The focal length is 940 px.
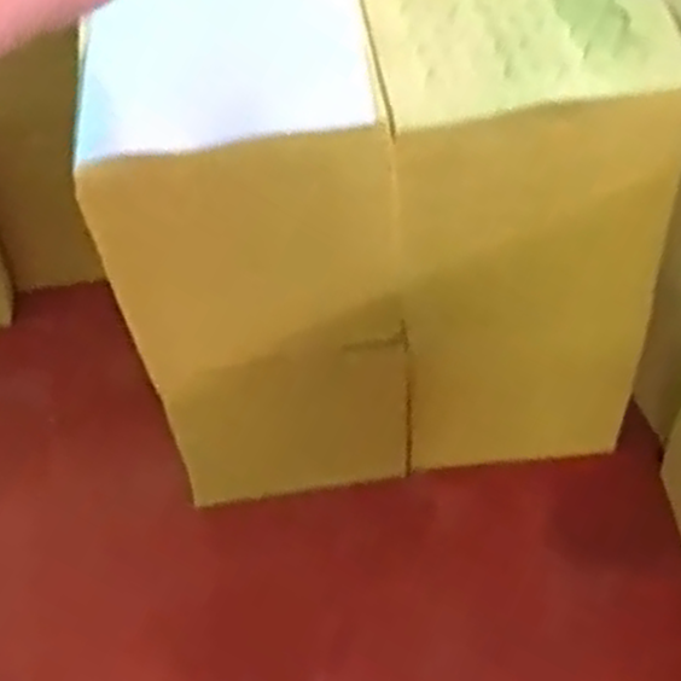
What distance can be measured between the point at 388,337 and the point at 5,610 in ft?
0.819

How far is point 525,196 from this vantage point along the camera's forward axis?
0.376 metres

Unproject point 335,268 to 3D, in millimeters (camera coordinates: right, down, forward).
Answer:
(-2, -30, 397)

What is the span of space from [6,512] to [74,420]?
0.064 m

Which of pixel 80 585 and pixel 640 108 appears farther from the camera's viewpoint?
pixel 80 585

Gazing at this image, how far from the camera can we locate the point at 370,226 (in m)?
0.380

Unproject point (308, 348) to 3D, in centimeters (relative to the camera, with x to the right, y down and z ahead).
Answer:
(-1.5, 0.4, 43.4)

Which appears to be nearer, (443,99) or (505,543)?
(443,99)

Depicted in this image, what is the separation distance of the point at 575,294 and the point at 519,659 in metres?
0.182

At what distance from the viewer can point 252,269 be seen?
392 mm

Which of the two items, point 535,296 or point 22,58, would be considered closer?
point 535,296

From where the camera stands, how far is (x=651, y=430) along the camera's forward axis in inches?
20.55

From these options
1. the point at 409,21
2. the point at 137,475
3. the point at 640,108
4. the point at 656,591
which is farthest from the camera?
the point at 137,475

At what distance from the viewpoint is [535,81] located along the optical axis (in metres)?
0.357

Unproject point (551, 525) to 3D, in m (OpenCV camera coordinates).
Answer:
(0.113, 0.099, 0.500)

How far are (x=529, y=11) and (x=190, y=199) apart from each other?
16.3 cm

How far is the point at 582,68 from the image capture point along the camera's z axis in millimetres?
358

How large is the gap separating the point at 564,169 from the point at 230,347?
164mm

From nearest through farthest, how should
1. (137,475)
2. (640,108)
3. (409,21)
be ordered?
1. (640,108)
2. (409,21)
3. (137,475)

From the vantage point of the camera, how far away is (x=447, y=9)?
15.67 inches

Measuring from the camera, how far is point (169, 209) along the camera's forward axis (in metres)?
0.361

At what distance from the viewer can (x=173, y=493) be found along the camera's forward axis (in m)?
0.525

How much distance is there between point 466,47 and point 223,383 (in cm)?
18.6
